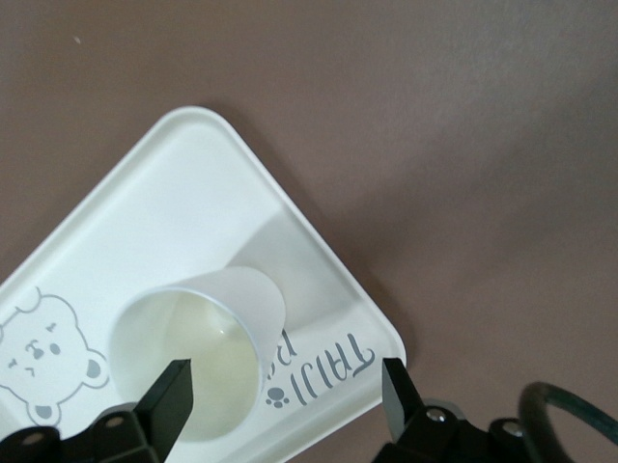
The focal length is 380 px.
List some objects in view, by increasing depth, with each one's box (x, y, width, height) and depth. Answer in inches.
- white tray: [0, 107, 406, 356], 9.5 in
- white cup: [109, 267, 176, 174], 9.8 in

